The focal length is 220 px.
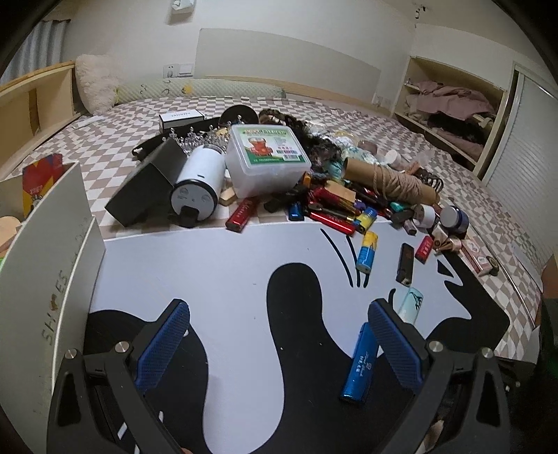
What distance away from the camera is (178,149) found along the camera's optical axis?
0.265 m

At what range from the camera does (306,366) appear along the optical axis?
15.6 centimetres

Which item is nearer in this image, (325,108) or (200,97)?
(200,97)

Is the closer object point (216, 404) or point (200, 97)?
point (216, 404)

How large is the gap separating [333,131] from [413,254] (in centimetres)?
43.4

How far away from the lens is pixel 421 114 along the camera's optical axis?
1046mm

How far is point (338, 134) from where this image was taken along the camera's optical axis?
51.8cm

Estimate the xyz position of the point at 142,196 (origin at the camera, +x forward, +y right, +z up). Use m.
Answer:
(0.215, -0.159, 0.052)

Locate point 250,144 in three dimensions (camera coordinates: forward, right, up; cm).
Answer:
(26.0, -3.4, 12.4)

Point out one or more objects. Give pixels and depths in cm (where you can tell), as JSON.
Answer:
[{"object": "twine-wrapped cardboard tube", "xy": [391, 180], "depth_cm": 32.7}, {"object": "mat", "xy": [227, 279], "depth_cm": 20.9}, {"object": "white cylinder", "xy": [199, 182], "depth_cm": 23.2}, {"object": "checkered bedspread", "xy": [122, 133], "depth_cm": 45.3}, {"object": "white shoe box", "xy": [45, 279]}, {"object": "clear plastic tub", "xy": [265, 154]}]

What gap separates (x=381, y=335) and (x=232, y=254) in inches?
7.09

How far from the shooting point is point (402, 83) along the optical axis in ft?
3.526

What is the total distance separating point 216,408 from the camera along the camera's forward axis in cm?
11.9

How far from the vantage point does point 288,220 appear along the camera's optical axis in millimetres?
296

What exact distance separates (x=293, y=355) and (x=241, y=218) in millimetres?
171

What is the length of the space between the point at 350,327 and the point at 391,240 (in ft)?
0.592

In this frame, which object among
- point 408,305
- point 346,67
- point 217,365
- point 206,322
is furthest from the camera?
point 346,67

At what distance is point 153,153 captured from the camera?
0.232 m
